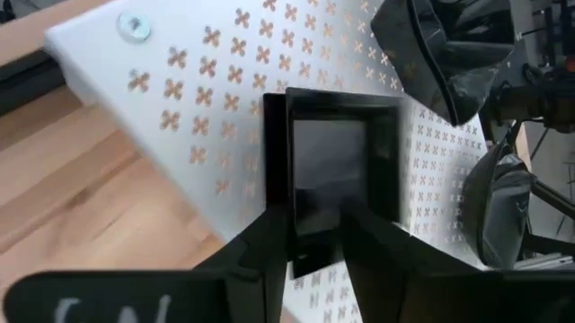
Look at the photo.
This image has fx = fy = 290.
Question: Estimate the camera's range to the spot at pixel [487, 45]. Report lengths in centimeters.
Answer: 17.5 centimetres

Question: What margin of depth does the spot at pixel [433, 207] have over the spot at pixel [393, 266] in centimeters?
Answer: 14.7 centimetres

Question: What depth does the camera see the spot at pixel [240, 205] at in centimeters?
Answer: 12.1 centimetres

Question: i need the depth for the spot at pixel [372, 157]
Report lengths in centimeters.
Answer: 12.6 centimetres

Question: distance camera the spot at pixel [172, 144]
Report lengths in centimeters.
Answer: 10.3 centimetres

Question: The spot at pixel [240, 205] to the spot at pixel [176, 144], how far in centimeters?
Answer: 3.6 centimetres

Question: What is the direct line distance between the spot at pixel [433, 207] and the spot at pixel [393, 266] in centimeters?
Answer: 16.9 centimetres

Question: Is the separation between the spot at pixel [176, 144] and the camera under 20 centimetres? Answer yes or no.
Answer: yes

